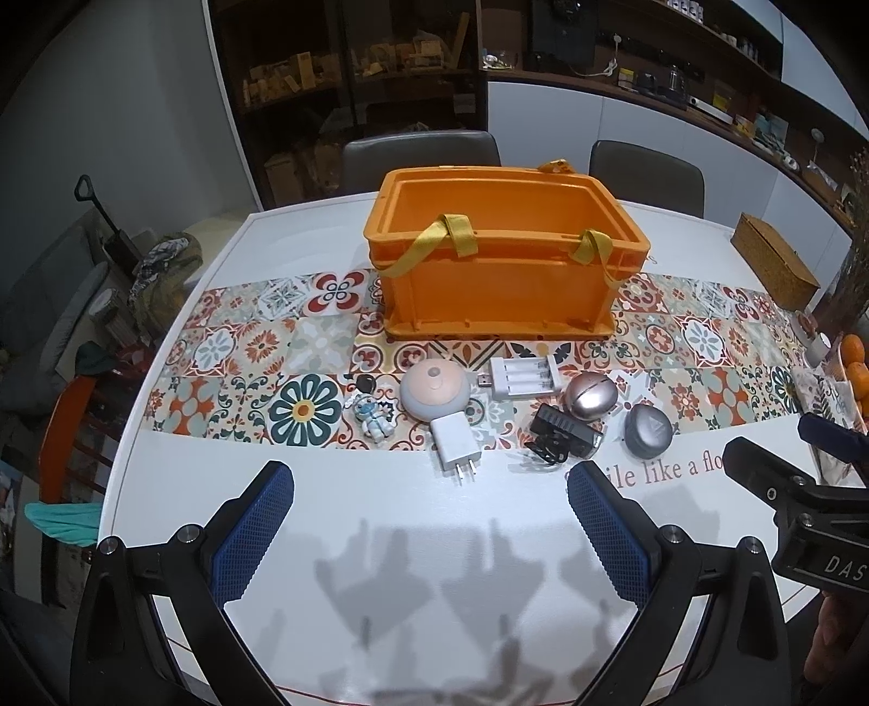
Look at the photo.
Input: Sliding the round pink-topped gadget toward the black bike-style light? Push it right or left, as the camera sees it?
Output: right
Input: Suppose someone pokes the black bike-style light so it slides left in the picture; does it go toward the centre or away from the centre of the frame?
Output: toward the centre
